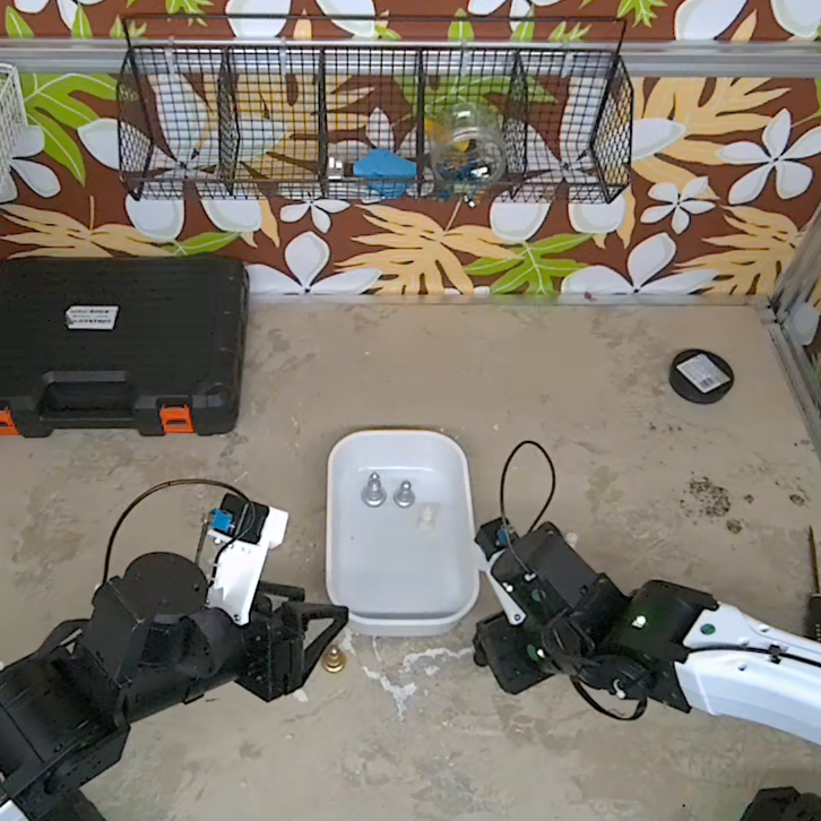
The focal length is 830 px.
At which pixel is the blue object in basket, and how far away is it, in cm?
(389, 173), 95.7 cm
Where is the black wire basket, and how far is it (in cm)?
(328, 105), 98.7 cm
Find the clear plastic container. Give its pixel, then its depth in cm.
(468, 148), 99.9 cm
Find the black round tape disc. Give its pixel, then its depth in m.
(699, 374), 1.126 m
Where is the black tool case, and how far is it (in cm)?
(37, 345), 110.7 cm
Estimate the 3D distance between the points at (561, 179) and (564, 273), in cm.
17.5
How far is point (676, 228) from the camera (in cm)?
117.1
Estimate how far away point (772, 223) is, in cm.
117.2
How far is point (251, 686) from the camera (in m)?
0.633
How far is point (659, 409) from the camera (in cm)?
111.4
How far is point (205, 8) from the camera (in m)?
0.926
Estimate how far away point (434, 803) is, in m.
0.809
